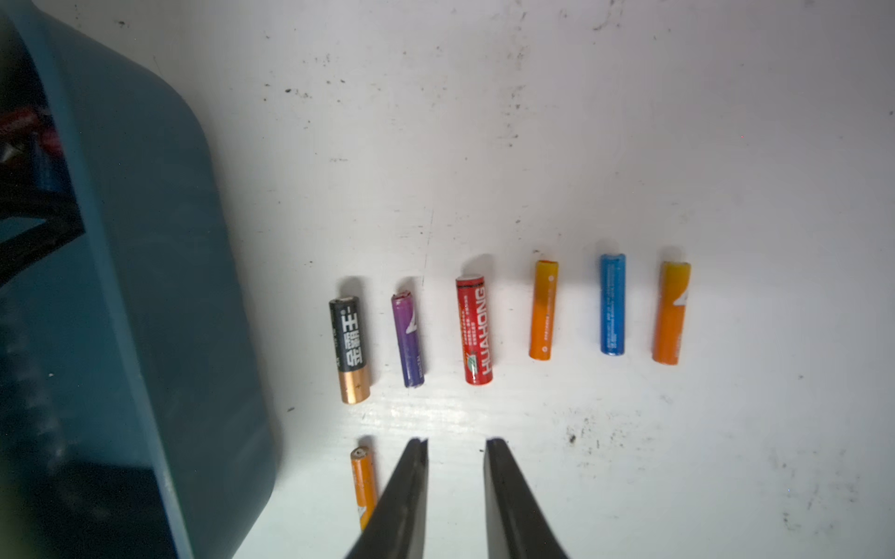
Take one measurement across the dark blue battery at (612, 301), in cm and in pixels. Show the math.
Physical size ≈ 4.2 cm
Edge pixels: (612, 254), (612, 355)
Size in pixels = 355 − 254 = 101 px
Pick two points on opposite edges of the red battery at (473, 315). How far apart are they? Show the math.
Physical size ≈ 4.7 cm
Edge pixels: (469, 276), (480, 384)
Size in pixels = √((480 − 469)² + (384 − 276)²) = 109 px
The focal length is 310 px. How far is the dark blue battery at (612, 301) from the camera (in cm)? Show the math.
Depth = focal length × physical size ÷ size in pixels = 310 × 4.2 ÷ 101 = 12.9 cm
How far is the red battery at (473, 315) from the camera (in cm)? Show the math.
Depth = focal length × physical size ÷ size in pixels = 310 × 4.7 ÷ 109 = 13.4 cm
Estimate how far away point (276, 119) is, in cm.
14.5
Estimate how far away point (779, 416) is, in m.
0.148
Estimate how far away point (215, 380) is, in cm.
13.3
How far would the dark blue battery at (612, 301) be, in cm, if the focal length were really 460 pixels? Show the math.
Depth = focal length × physical size ÷ size in pixels = 460 × 4.2 ÷ 101 = 19.1 cm
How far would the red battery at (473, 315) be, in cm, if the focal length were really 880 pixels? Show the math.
Depth = focal length × physical size ÷ size in pixels = 880 × 4.7 ÷ 109 = 37.9 cm
